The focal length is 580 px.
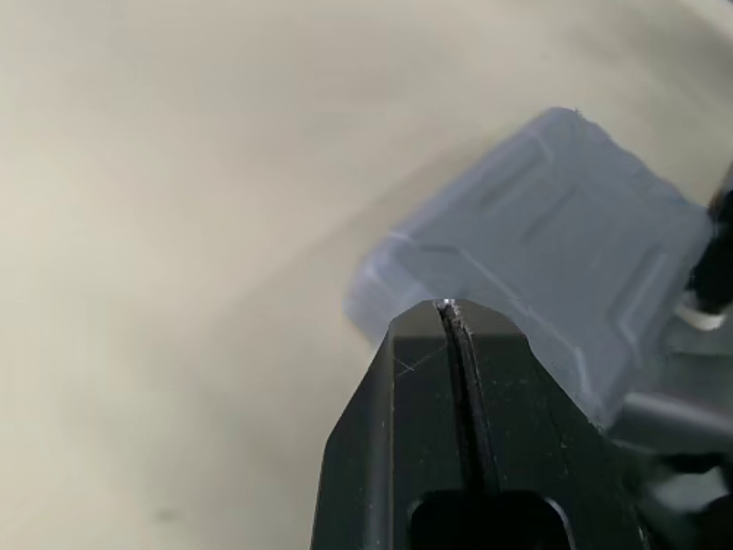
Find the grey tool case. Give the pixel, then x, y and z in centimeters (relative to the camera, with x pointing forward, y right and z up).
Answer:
(564,239), at (27.3, 9.6, 1.7)

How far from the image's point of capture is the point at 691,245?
1.019 ft

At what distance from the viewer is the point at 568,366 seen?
23.2cm

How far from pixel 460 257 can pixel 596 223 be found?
93 millimetres

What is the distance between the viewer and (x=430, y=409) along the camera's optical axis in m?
0.064

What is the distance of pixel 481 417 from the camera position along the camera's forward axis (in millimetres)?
63

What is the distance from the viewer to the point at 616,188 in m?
0.313

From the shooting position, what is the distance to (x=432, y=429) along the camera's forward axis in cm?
6.1

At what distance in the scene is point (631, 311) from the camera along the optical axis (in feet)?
0.864

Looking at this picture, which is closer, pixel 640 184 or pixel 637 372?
pixel 637 372

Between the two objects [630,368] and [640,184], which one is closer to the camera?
[630,368]

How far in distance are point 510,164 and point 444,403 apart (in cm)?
24.5

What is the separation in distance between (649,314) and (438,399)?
0.238m

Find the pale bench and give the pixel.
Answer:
(142, 218)

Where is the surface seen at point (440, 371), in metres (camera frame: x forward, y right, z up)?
(0.070, 0.009, -0.012)

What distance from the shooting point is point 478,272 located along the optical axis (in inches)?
9.52

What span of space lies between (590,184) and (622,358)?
4.16 inches

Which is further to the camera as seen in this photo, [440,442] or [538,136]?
[538,136]

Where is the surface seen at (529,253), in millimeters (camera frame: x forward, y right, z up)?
(260, 74, 10)
